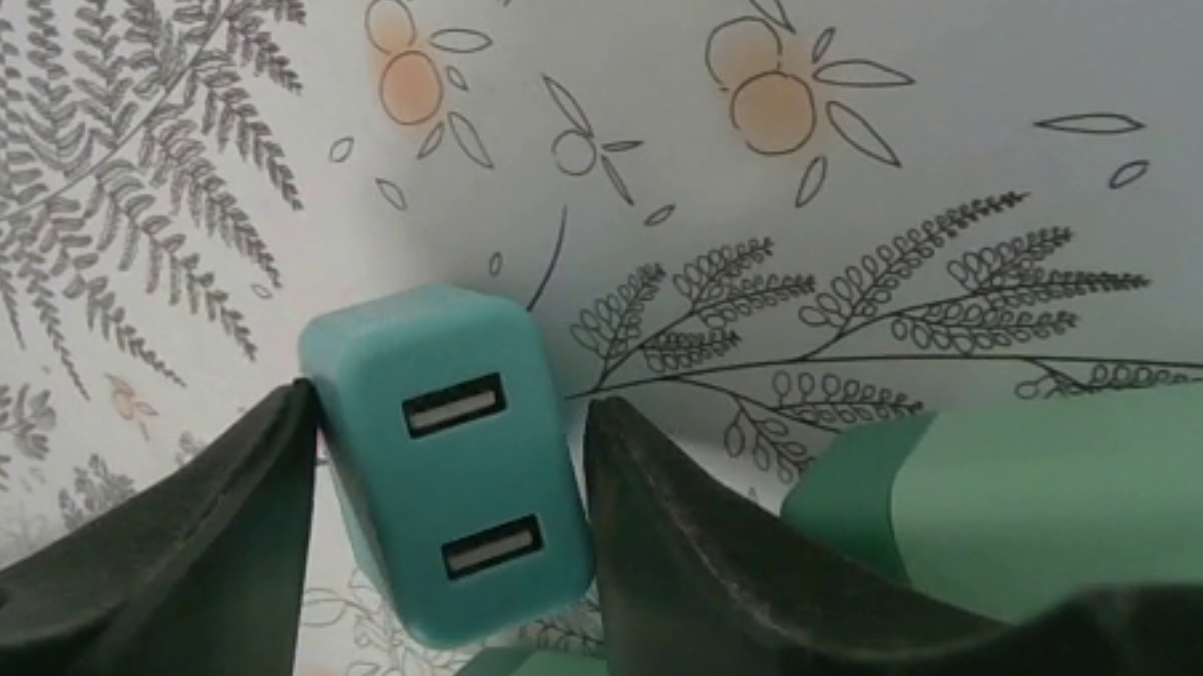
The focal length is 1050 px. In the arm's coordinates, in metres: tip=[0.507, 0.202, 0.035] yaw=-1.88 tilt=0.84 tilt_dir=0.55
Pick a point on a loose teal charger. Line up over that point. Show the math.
Loose teal charger: pixel (437, 445)
Where the gripper would land: (450, 415)
Offset right in the image ~ 0.010 m
Offset up in the image ~ 0.003 m
Image right, in the arm's axes = (cos(yaw), sin(yaw)) = (cos(-1.88), sin(-1.88)) = (-0.304, -0.953)
Image up, in the arm's axes = (-sin(yaw), cos(yaw)) = (0.953, -0.304)
Move = offset right * image right + offset up * image up = 0.010 * (-0.304, -0.953) + 0.003 * (0.953, -0.304) = (0.000, -0.010) m
Target = tip + move = (0.507, 0.202) + (0.000, -0.010) = (0.507, 0.192) m
Distance to move = sqrt(0.000**2 + (-0.010)**2) = 0.010 m
Already lined up (within 0.02 m)? 0.010 < 0.02, so yes
